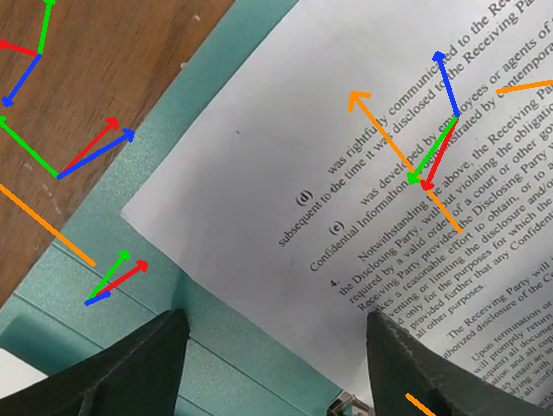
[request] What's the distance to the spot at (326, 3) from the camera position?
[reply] 116 mm
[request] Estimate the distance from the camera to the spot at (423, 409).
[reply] 80 mm
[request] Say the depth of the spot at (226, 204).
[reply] 134 mm
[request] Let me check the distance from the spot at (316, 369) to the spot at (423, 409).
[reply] 76 mm
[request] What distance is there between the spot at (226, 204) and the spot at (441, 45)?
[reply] 70 mm
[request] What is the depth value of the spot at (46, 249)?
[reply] 139 mm
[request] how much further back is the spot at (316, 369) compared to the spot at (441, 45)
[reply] 34 mm
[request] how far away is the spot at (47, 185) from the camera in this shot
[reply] 133 mm
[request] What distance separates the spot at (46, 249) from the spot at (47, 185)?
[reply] 20 mm
